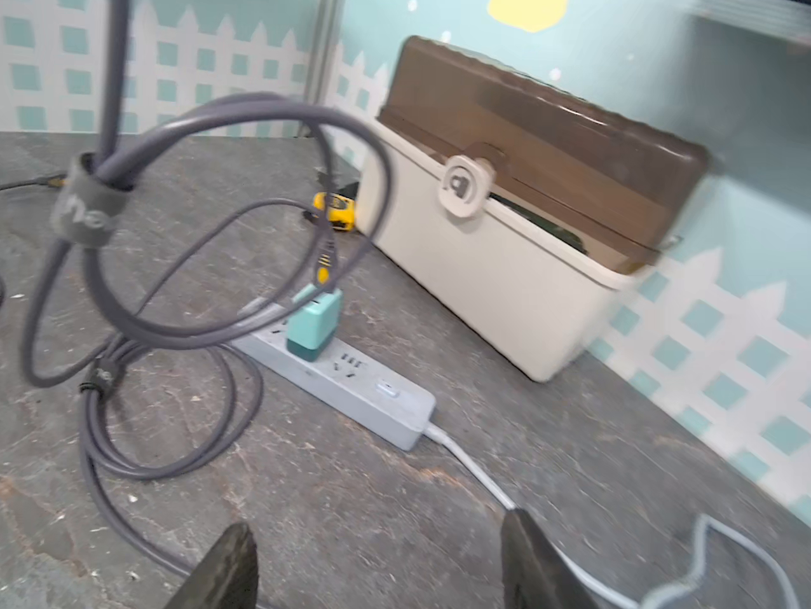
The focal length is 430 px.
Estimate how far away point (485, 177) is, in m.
0.392
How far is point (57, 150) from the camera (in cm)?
51.7
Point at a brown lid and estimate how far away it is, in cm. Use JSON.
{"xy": [597, 169], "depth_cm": 34.6}
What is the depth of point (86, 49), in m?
0.587
